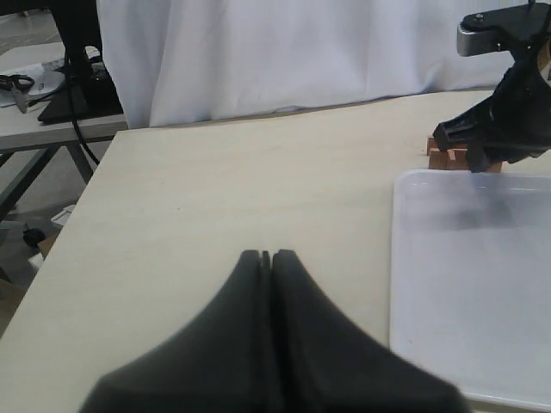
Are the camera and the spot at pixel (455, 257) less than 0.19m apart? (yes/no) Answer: no
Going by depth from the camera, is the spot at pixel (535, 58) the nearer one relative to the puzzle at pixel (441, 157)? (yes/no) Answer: yes
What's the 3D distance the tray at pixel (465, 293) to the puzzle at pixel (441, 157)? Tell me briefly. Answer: Around 0.190m, point to point.
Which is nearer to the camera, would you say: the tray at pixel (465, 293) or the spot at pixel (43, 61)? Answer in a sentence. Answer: The tray at pixel (465, 293) is nearer the lens.
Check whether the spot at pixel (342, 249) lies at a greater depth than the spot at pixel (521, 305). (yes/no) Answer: yes
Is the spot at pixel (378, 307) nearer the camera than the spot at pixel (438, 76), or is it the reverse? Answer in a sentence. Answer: The spot at pixel (378, 307) is closer.
